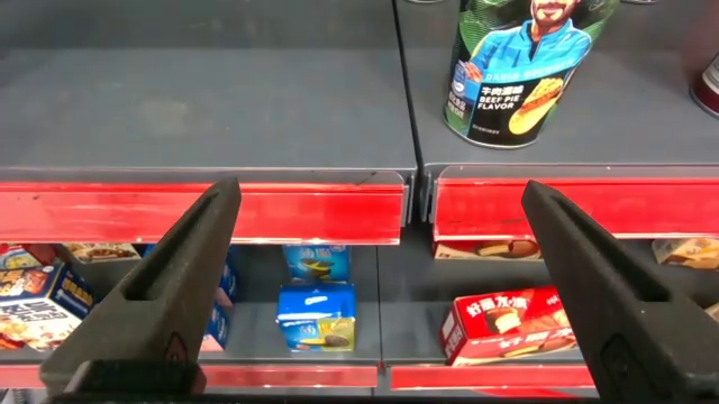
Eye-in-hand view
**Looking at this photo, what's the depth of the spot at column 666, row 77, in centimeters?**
27.6

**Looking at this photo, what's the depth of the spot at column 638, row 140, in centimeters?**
23.7

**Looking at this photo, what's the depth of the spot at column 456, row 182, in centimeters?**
22.3

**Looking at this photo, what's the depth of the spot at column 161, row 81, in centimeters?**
27.8

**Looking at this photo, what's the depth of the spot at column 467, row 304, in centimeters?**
48.4

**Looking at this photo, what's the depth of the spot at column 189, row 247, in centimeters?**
8.8

